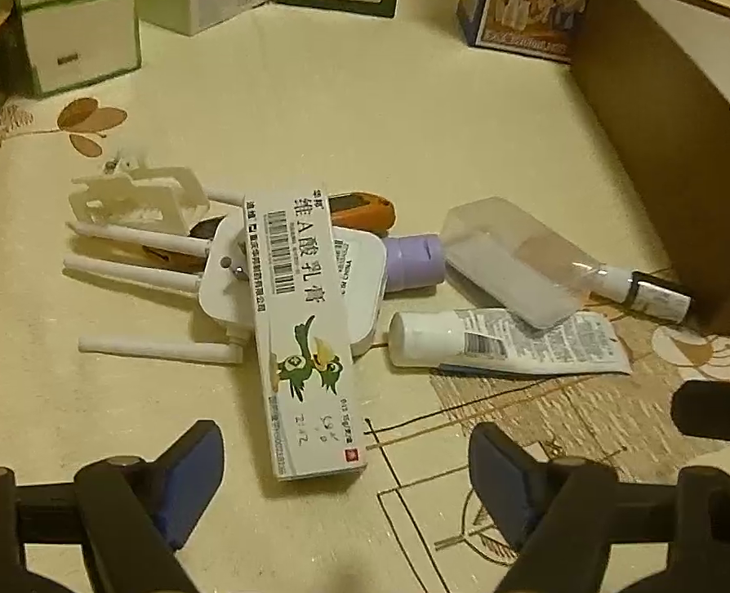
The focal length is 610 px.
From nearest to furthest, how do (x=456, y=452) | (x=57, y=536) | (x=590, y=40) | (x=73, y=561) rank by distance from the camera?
(x=57, y=536) → (x=73, y=561) → (x=456, y=452) → (x=590, y=40)

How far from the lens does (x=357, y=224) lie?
1.160 feet

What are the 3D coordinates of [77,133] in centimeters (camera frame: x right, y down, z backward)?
(-21.6, -12.2, -41.0)

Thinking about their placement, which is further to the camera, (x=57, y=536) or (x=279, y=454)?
(x=279, y=454)

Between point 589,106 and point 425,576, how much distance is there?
0.451 m

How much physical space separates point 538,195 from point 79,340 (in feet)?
1.045

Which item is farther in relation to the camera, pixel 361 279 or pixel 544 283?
pixel 544 283

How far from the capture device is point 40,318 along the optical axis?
0.302m

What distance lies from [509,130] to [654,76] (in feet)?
0.421

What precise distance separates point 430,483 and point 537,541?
0.202 meters

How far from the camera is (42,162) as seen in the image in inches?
15.11

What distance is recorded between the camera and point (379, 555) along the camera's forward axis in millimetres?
245

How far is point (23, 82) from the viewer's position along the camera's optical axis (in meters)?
0.433

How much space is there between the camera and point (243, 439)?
0.896 ft

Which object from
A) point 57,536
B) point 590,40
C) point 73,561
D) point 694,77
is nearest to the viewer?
point 57,536

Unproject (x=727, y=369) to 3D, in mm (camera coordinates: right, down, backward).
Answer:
(229, 47, -334)

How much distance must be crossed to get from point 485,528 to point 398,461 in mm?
51

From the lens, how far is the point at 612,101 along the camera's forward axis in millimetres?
484

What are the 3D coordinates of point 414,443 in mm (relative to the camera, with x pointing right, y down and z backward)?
(24, 70, -283)

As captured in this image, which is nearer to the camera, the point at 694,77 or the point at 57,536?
the point at 57,536

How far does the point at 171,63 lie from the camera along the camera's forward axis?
19.18 inches

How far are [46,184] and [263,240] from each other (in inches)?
8.21

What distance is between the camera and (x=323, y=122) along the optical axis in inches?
17.71
